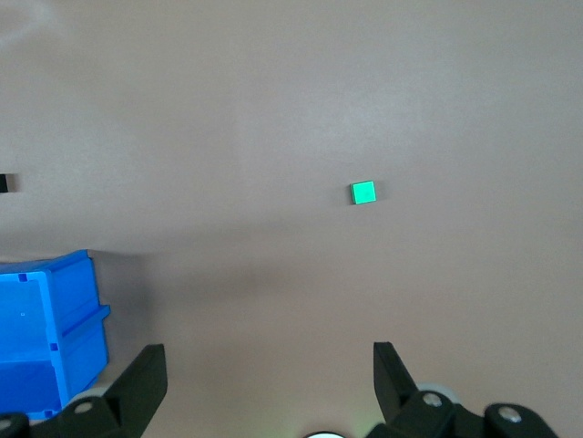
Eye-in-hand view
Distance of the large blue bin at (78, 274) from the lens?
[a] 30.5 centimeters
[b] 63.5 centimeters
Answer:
b
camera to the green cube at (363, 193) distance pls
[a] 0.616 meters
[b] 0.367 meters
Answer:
a
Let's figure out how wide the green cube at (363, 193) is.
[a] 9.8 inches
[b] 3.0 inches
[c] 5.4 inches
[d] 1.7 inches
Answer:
d
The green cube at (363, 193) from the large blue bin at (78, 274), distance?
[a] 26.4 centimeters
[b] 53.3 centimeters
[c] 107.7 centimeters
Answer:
b
